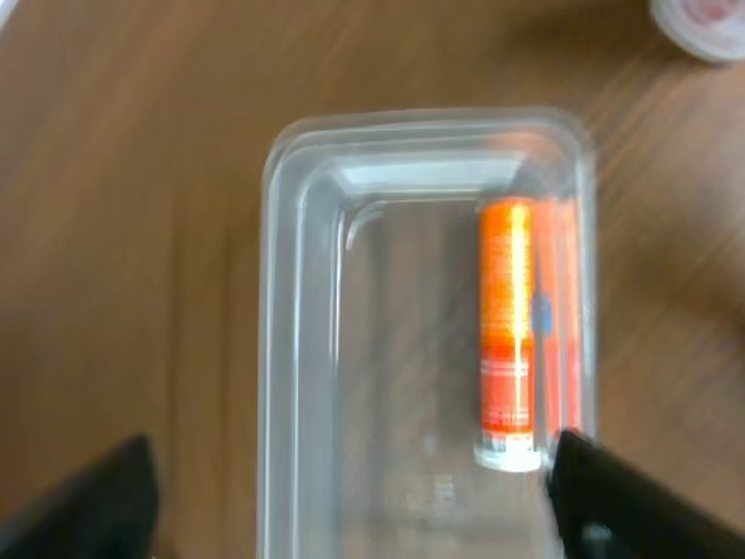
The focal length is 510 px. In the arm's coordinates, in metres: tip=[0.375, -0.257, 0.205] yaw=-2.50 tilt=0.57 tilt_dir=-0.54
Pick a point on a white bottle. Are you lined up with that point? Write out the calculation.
White bottle: at (724, 30)
Spot straight below the gripper: (441, 362)
Error right in the image ≈ 0.151 m
Error up in the image ≈ 0.183 m
Image right, in the arm's axes = (cos(yaw), sin(yaw)) = (cos(-2.50), sin(-2.50)) = (-0.801, -0.598)
Image up, in the arm's axes = (-sin(yaw), cos(yaw)) = (0.598, -0.801)
Move = error right · image right + error up · image up = 0.151 · (-0.801, -0.598) + 0.183 · (0.598, -0.801) = (-0.012, -0.237) m
Target = tip + move = (0.375, -0.257) + (-0.012, -0.237) = (0.363, -0.494) m
Length of the move = √((-0.012)² + (-0.237)²) = 0.237 m
Lined up (within 0.02 m)? 0.237 ≥ 0.02, so no
